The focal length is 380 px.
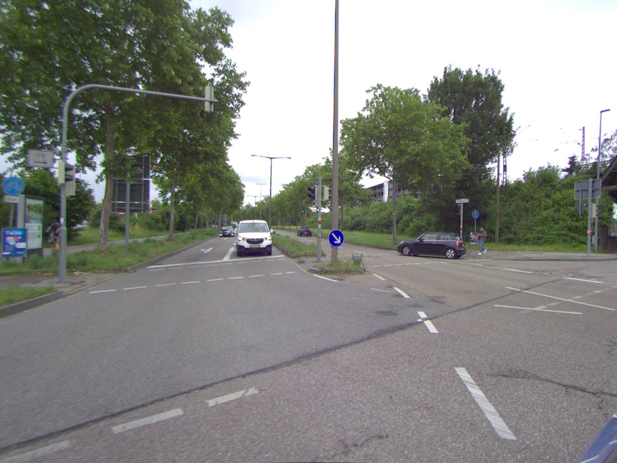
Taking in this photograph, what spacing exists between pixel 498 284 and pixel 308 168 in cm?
5458

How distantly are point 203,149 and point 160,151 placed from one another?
294 centimetres

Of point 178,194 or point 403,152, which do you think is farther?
point 178,194

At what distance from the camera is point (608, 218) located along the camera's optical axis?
29575 millimetres

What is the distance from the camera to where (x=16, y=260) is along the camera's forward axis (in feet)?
43.5

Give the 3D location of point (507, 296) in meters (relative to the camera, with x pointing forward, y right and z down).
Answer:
(8.56, 4.50, 1.42)

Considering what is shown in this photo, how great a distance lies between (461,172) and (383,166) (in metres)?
6.35

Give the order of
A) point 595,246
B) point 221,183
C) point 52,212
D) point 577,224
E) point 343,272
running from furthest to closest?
point 221,183
point 577,224
point 595,246
point 52,212
point 343,272

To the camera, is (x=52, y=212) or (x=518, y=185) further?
(x=518, y=185)

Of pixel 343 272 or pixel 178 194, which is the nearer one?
pixel 343 272

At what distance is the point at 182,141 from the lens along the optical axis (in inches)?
1129

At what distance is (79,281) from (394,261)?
1245 cm

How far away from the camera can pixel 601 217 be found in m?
27.8

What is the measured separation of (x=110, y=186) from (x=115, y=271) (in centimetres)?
525

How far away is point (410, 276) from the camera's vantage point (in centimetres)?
1216

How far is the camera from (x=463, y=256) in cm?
2305

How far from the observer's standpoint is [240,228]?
801 inches

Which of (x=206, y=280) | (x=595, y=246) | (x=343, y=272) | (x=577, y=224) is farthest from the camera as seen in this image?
(x=577, y=224)

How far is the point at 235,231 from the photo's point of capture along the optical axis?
66.5 ft

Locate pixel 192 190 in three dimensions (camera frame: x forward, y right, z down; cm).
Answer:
(4206, -1262, -428)

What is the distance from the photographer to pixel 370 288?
954 centimetres

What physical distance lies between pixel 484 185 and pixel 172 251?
3111 cm

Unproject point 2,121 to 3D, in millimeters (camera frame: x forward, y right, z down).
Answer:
(14340, -11257, -3898)
